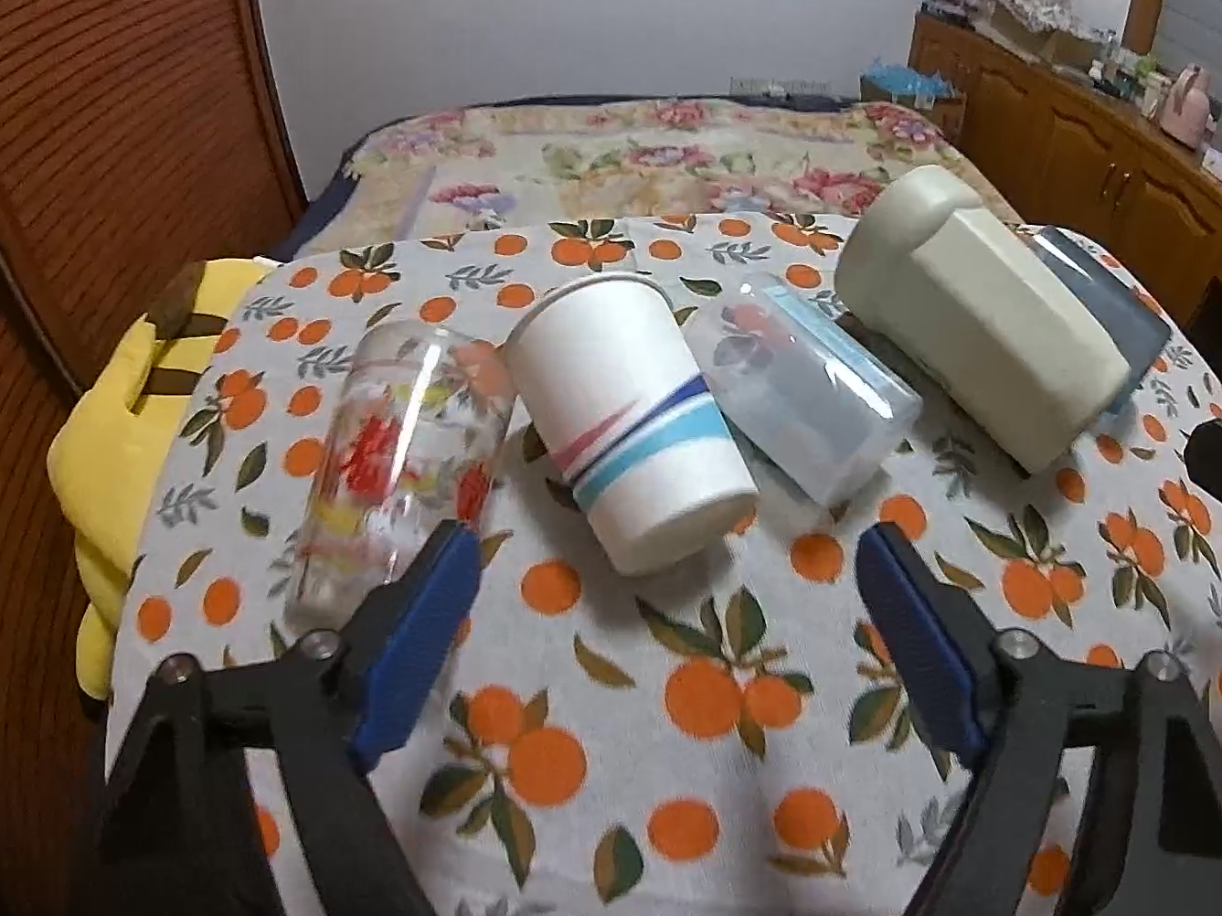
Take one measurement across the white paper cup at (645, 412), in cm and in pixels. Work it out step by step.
Actual span ~ 5.5 cm
Endpoints: (550, 458), (705, 384)
Span in pixels = sqrt((705 - 550)**2 + (458 - 384)**2) = 172 px
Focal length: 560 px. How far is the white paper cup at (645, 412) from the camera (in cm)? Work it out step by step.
Distance = focal length * actual span / span in pixels = 560 * 5.5 / 172 = 17.9 cm
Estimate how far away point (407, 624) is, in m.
0.08
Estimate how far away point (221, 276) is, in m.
0.41
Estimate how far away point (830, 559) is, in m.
0.19
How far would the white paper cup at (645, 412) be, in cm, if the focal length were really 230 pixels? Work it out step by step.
Distance = focal length * actual span / span in pixels = 230 * 5.5 / 172 = 7.4 cm
